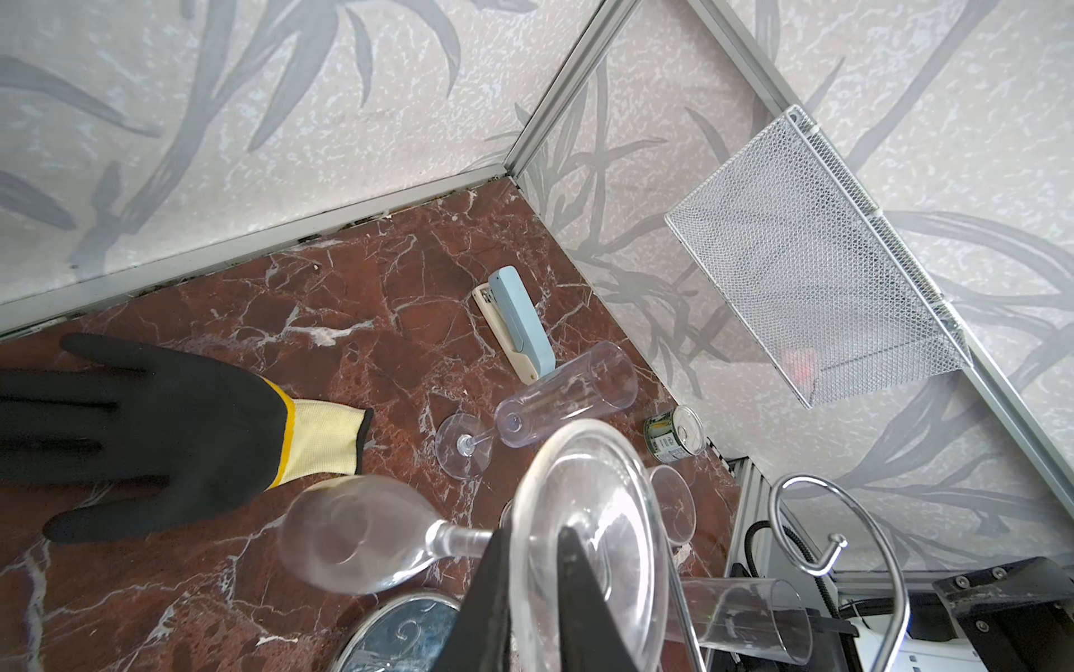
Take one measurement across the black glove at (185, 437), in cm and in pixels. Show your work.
Physical size ≈ 12.0 cm
Edge pixels: (185, 353), (185, 523)
Apparent size = 523 - 353 = 170 px
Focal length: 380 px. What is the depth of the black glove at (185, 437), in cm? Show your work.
Depth = focal length · physical size / apparent size = 380 · 12.0 / 170 = 26.8 cm
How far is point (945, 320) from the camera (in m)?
0.47
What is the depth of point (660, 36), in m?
0.55
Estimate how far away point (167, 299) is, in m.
0.34
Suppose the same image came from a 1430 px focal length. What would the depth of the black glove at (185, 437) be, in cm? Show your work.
Depth = focal length · physical size / apparent size = 1430 · 12.0 / 170 = 100.9 cm
